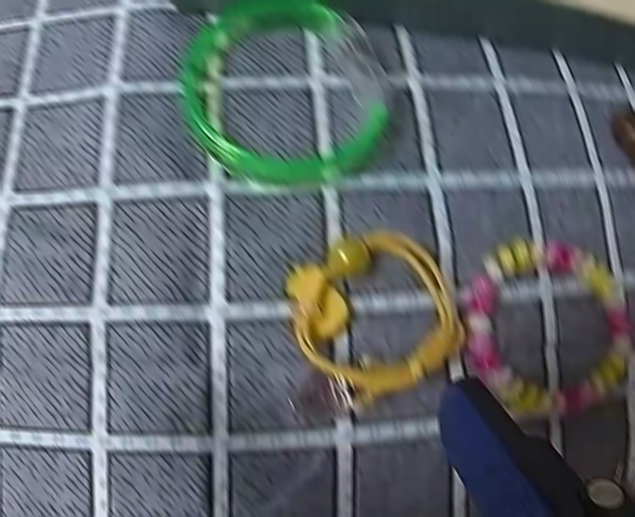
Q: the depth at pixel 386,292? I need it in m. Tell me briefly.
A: Around 0.177 m.
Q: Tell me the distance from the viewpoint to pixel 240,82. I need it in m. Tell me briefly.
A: Pixel 240,82 sits about 0.192 m away.
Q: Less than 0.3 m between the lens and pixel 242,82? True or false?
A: true
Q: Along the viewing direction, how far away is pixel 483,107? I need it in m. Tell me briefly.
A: I'd say 0.202 m.
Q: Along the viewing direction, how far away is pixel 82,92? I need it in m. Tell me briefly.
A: 0.182 m.
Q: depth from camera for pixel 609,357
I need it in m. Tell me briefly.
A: Roughly 0.177 m.
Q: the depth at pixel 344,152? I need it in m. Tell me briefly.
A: It's about 0.178 m away.
